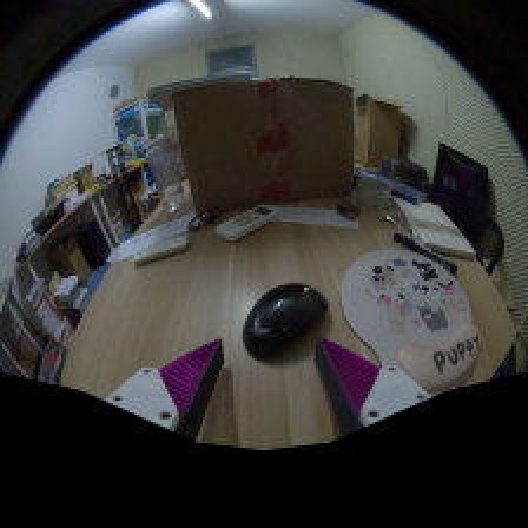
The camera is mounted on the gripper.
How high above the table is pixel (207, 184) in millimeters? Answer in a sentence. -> It's 80 millimetres up.
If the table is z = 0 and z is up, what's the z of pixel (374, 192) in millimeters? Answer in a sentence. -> It's 37 millimetres up.
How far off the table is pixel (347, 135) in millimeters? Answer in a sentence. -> It's 171 millimetres up.
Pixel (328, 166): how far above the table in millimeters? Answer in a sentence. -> It's 88 millimetres up.
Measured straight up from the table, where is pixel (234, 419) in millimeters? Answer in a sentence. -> It's 0 millimetres up.
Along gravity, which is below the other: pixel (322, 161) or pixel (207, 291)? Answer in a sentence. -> It's pixel (207, 291).
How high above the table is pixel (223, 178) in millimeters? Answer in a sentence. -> It's 87 millimetres up.
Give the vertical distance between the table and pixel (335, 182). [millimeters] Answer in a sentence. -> It's 42 millimetres up.
